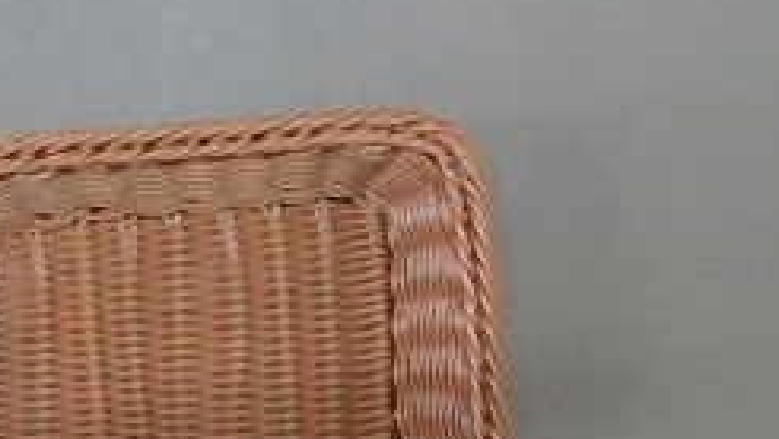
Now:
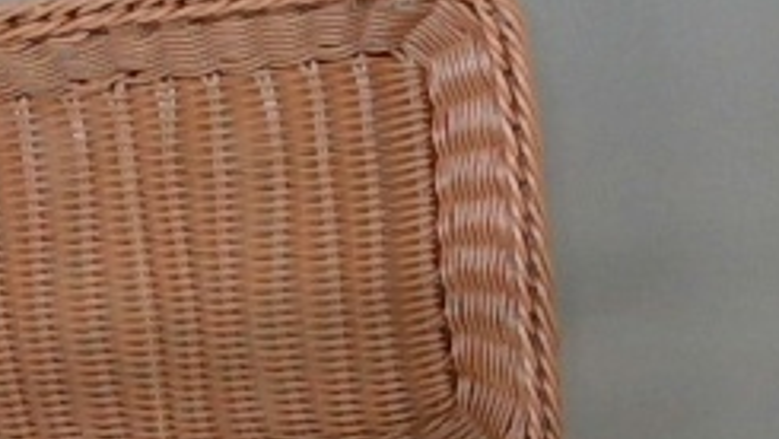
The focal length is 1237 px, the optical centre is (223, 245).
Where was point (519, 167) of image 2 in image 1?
[478, 316]
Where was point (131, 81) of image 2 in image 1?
[94, 217]
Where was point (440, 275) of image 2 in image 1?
[395, 419]
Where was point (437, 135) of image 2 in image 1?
[395, 280]
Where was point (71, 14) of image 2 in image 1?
[39, 152]
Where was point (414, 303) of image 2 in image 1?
out of view
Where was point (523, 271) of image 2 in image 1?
[479, 420]
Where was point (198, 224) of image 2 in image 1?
[156, 361]
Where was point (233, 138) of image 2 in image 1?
[194, 277]
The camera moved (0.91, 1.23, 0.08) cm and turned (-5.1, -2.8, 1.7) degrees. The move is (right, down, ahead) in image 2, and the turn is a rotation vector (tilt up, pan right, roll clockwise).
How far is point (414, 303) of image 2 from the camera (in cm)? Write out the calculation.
In image 1: out of view, so can't triangulate
Estimated depth: about 56.1 cm
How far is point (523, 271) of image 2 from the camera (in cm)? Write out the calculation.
In image 1: (479, 420)
Lens distortion: small
Without the rotation = (479, 420) rotated by (5.1, 2.8, -1.7) degrees = (544, 302)
Parallax in y = 302 - 271 = 31 px
Pixels from centre = 302 - 245 = 57 px
Depth = (focal length * move down - pixels from centre * move ahead) / parallax = (1237 * 1.23 - 57 * 0.08) / 31 = (1521.51 - 4.56) / 31 = 1516.95 / 31 = 48.9 cm
